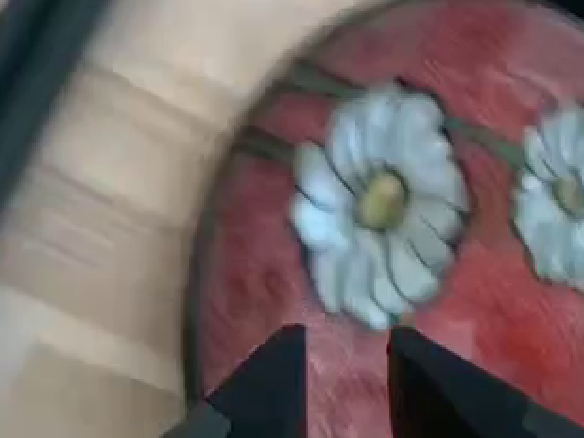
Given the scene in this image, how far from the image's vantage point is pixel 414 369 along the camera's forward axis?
0.090 metres

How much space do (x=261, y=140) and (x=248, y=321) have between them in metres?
0.055

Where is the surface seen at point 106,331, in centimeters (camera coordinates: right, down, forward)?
(-4.9, 3.0, 16.3)

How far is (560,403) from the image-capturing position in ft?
0.693

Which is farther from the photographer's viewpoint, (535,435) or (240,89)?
(240,89)

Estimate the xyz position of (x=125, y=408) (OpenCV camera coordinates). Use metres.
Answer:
(-0.044, 0.051, 0.161)

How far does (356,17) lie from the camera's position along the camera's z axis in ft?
0.668

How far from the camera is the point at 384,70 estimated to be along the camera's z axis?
0.206 metres

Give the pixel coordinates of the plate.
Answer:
[503,284]

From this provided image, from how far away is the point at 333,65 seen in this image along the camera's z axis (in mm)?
199

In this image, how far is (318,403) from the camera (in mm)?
177

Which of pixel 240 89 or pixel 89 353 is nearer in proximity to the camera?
pixel 89 353

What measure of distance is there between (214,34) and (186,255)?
6.8cm

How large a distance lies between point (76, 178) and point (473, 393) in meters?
0.126

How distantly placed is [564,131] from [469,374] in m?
0.174

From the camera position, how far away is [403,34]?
0.685 feet

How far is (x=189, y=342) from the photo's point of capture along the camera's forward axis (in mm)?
167

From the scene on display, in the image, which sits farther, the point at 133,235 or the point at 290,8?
the point at 290,8
